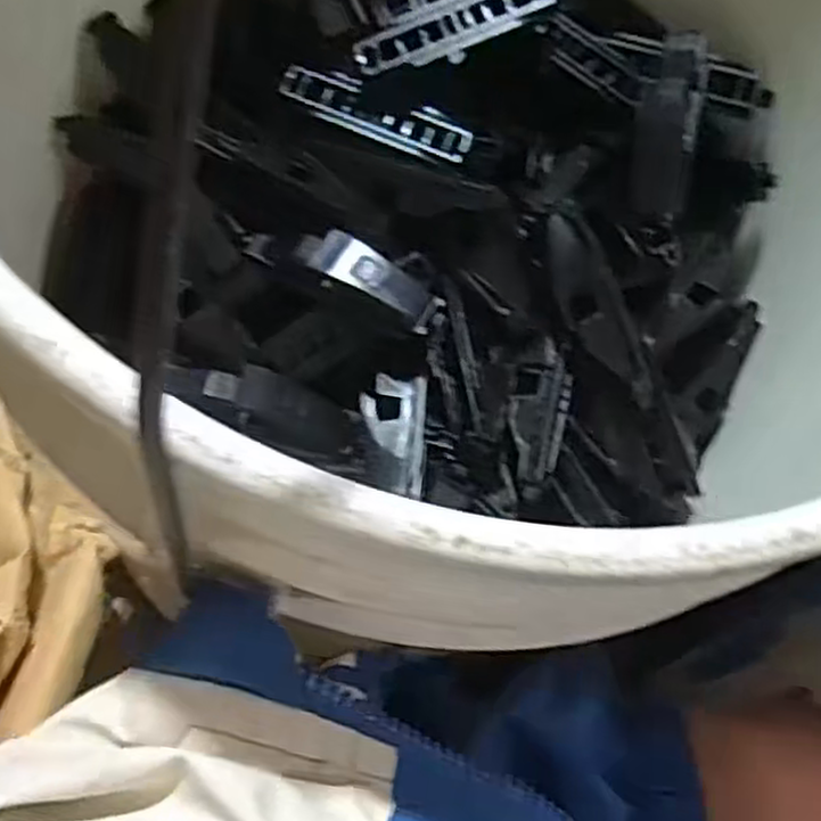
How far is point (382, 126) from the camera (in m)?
0.312
